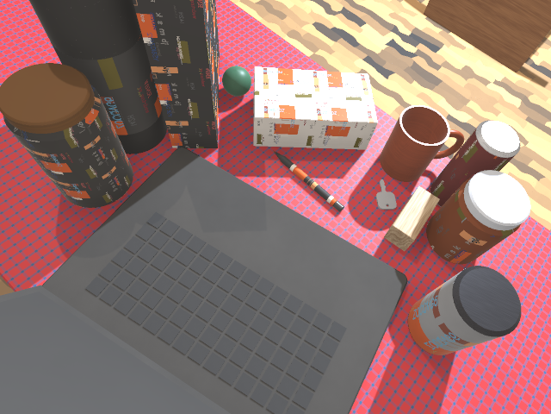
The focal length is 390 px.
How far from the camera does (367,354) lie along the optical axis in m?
0.414

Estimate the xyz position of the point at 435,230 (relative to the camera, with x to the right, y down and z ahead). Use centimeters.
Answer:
(20.2, 3.0, 47.1)

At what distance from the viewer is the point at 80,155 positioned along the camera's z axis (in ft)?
1.317

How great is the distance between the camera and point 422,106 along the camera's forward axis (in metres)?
0.498

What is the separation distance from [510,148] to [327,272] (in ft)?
0.816

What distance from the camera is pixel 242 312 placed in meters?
0.427

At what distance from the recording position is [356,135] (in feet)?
1.750

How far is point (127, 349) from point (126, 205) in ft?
0.553

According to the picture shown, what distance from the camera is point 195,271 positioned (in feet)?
1.464

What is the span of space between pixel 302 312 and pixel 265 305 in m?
0.042

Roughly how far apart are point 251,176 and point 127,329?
0.772 feet

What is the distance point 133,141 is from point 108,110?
6.0cm

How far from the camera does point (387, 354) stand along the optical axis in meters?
0.426

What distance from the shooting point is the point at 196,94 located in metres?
0.454

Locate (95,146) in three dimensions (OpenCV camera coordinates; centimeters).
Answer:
(-18.0, -6.1, 40.7)

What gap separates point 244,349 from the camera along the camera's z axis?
1.342 feet

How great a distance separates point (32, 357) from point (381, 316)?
1.101 feet

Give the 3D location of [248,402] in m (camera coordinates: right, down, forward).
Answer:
(-0.026, 0.194, 0.387)
